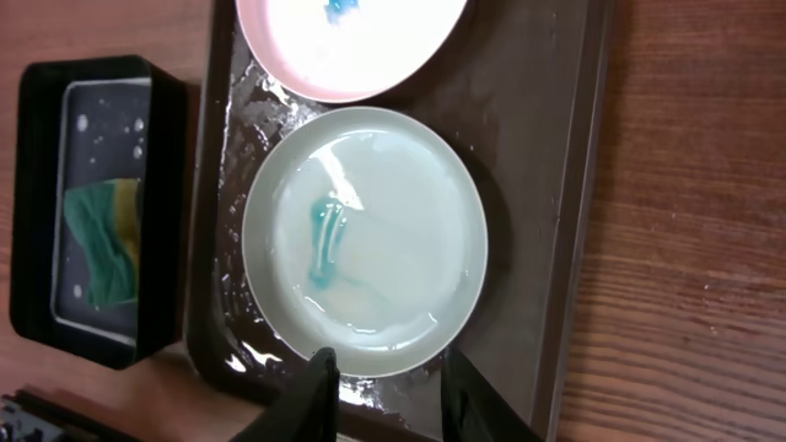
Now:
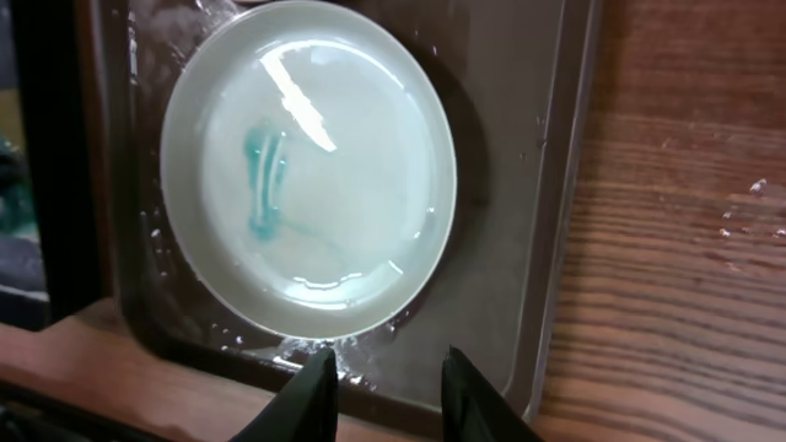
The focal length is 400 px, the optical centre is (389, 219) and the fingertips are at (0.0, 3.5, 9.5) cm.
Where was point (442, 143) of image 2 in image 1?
[475, 216]
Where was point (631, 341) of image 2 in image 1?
[634, 391]
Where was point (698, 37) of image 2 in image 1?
[673, 149]
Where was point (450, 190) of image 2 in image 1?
[481, 257]
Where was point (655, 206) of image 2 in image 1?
[648, 277]
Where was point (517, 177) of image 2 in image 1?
[536, 247]
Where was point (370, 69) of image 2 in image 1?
[418, 157]
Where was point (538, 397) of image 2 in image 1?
[554, 431]
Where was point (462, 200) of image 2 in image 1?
[491, 265]
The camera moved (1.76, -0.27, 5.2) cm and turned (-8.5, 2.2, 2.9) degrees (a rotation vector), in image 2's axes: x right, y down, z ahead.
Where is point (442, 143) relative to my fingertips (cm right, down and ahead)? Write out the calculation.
Same point in image 1: (475, 216)
Lens distortion: small
Without the rotation = (475, 216) rotated by (8.5, -2.2, -2.9) degrees = (458, 152)
Shift in x = 458 - 442 = 16 px
Pixels from centre = 458 - 389 = 69 px
Depth = (focal length × move right - pixels from centre × move ahead) / shift = (400 × 1.76 - 69 × 5.2) / 16 = (704 - 358.8) / 16 = 345.2 / 16 = 21.6 cm
Right of the camera = (x - centre x) × depth / focal length = (442 - 389) × 21.6 / 400 = 2.9 cm
Down from the camera = (y - centre y) × depth / focal length = (143 - 219) × 21.6 / 400 = -4.1 cm
From the fingertips = (right, down, depth) - fingertips = (2.9, -4.1, 21.6) - (0.0, 3.5, 9.5) = (2.9, -7.6, 12.1) cm
Between the fingers? no
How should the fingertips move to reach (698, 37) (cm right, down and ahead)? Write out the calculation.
Same point in image 1: (673, 149)
Lens distortion: small
Without the rotation = (673, 149) rotated by (8.5, -2.2, -2.9) degrees = (656, 74)
Shift in x = 656 - 698 = -42 px
Pixels from centre = 656 - 389 = 267 px
Depth = (focal length × move right - pixels from centre × move ahead) / shift = (400 × 1.76 - 267 × 5.2) / (-42) = (704 - 1388.4) / (-42) = -684.4 / (-42) = 16.3 cm
Right of the camera ≈ 12.8 cm
Down from the camera ≈ -7.5 cm
From the fingertips = (right, down, depth) - fingertips = (12.8, -7.5, 16.3) - (0.0, 3.5, 9.5) = (12.8, -11.0, 6.8) cm
Between the fingers? no
